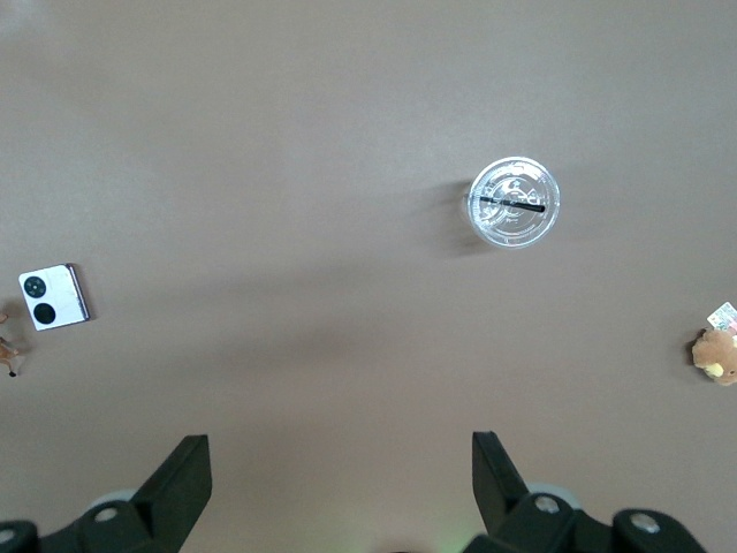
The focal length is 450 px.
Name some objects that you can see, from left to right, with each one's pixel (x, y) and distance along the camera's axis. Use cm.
brown animal figurine: [7, 354], 65.2 cm
white flip phone: [53, 297], 62.9 cm
clear plastic cup: [514, 202], 47.6 cm

